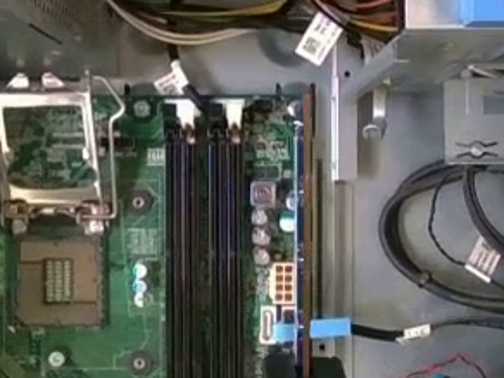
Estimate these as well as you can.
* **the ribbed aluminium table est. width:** not in view
